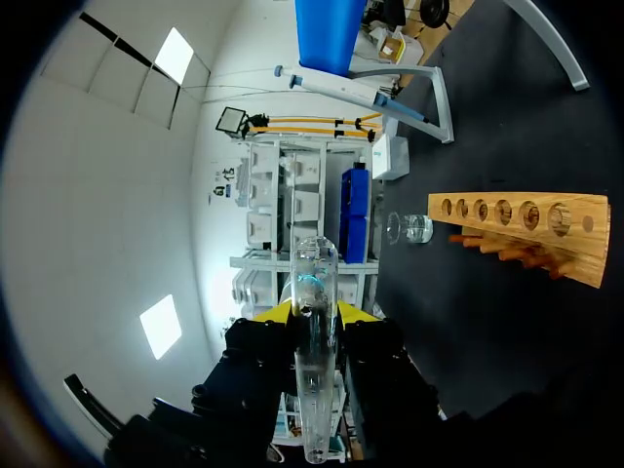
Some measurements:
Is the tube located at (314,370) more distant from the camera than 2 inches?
Yes

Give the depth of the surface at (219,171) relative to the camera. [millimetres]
Approximately 2292 millimetres

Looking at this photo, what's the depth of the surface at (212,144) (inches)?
Approximately 88.5 inches

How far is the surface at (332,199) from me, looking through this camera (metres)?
Approximately 2.341 metres

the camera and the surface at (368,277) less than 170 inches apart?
Yes

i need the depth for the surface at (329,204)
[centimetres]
Approximately 234.9 centimetres

